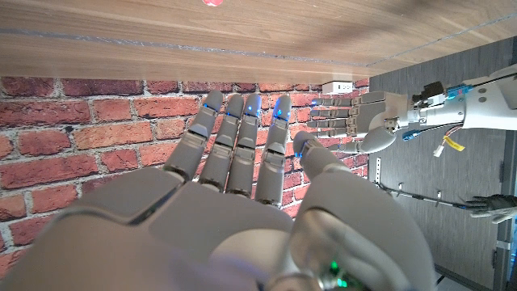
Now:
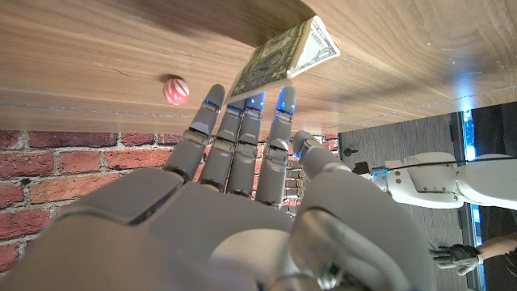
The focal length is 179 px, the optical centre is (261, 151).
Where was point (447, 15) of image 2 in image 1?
out of view
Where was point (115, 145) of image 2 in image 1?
[142, 93]
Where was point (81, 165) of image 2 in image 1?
[114, 113]
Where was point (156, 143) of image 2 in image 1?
[181, 91]
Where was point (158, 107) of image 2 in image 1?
[185, 32]
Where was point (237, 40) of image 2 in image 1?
out of view
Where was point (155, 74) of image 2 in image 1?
out of view
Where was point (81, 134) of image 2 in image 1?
[109, 82]
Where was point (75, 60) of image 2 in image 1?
out of view
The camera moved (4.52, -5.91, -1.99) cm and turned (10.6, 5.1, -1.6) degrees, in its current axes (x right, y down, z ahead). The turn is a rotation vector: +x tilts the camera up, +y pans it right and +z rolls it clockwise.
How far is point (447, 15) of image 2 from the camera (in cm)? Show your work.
Match in image 1: out of view, so can't triangulate
Depth by eye ≈ 16.0 cm
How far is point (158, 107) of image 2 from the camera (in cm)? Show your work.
Match in image 1: (185, 32)
Lens distortion: small, but non-square pixels can throw off triangulation
Depth by eye ≈ 35.7 cm
